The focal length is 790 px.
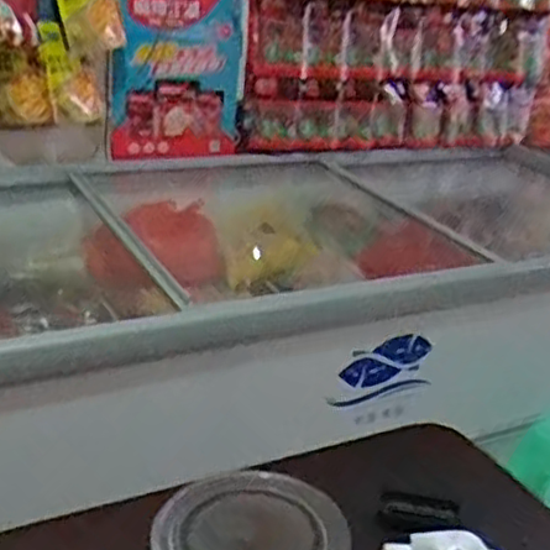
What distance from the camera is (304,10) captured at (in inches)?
88.66

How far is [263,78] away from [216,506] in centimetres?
154.6

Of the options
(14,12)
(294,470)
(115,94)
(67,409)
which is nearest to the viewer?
(294,470)

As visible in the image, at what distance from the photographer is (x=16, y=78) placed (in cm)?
197.5

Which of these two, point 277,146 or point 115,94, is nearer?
point 115,94

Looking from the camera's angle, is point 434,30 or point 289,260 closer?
point 289,260

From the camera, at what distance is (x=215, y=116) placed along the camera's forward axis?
2.288 m

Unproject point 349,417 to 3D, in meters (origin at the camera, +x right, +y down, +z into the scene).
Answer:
(0.154, 0.296, 1.621)

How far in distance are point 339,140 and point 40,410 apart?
1.372 metres

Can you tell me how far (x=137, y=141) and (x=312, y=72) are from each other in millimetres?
557

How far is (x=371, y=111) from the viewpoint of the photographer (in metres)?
2.465

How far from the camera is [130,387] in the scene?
1495mm

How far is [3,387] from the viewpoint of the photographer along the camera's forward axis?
139.1cm

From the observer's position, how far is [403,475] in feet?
3.476

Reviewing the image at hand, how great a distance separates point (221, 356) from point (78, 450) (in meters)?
0.318

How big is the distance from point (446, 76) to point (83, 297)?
1374 millimetres

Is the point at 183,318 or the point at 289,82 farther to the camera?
the point at 289,82

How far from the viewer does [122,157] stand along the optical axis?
2187 millimetres

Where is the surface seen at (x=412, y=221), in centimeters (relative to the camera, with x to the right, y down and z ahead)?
(37.0, -14.3, 211.8)

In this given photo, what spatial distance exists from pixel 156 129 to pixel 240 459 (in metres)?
1.040

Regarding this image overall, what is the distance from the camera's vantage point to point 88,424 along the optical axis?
4.842ft

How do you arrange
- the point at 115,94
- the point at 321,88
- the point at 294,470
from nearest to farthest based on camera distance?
the point at 294,470 → the point at 115,94 → the point at 321,88

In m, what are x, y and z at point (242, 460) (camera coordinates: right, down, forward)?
(-0.065, 0.374, 1.575)
